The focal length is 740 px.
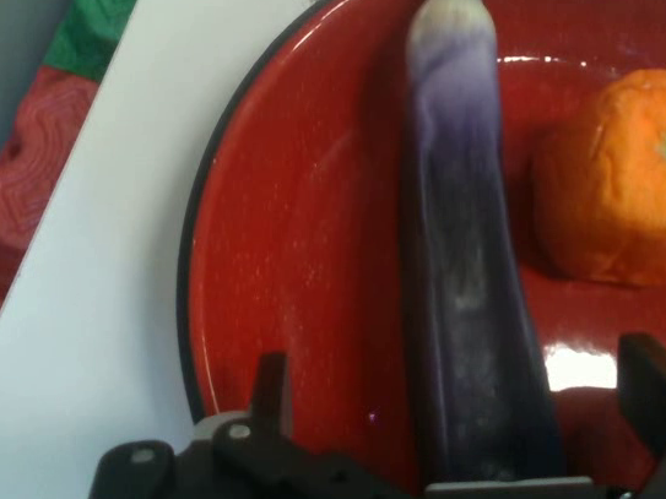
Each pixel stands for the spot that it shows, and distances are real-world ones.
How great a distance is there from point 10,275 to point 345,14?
29.9 centimetres

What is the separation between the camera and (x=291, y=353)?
23.7 centimetres

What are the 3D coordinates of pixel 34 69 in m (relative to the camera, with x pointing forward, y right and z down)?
(0.511, -0.207, -0.125)

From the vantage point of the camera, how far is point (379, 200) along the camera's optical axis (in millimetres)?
256

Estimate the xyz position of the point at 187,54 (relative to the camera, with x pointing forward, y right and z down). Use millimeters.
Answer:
(265, -52, -70)

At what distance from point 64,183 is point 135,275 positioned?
40 millimetres

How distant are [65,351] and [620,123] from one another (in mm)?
181

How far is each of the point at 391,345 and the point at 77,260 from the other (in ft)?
0.35

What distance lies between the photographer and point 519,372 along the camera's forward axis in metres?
0.21

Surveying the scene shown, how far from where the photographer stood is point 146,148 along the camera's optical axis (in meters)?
0.25

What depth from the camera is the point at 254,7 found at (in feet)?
0.89

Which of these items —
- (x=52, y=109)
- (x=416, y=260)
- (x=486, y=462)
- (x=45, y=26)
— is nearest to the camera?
(x=486, y=462)

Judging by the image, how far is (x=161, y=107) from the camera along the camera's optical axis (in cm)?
25.9

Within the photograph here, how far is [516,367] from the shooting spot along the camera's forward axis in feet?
0.68

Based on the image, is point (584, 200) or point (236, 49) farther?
point (236, 49)

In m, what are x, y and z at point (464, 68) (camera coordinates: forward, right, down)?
(0.229, 0.040, -0.056)

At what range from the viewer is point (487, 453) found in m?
0.20

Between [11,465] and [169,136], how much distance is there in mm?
117

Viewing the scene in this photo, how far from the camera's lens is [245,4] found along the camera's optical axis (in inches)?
10.72

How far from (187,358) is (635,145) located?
14.1cm

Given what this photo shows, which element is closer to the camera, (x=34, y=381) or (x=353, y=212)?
(x=34, y=381)

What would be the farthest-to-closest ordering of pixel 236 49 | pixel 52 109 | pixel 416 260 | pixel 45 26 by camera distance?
pixel 45 26
pixel 52 109
pixel 236 49
pixel 416 260

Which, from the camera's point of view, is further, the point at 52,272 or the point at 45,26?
the point at 45,26
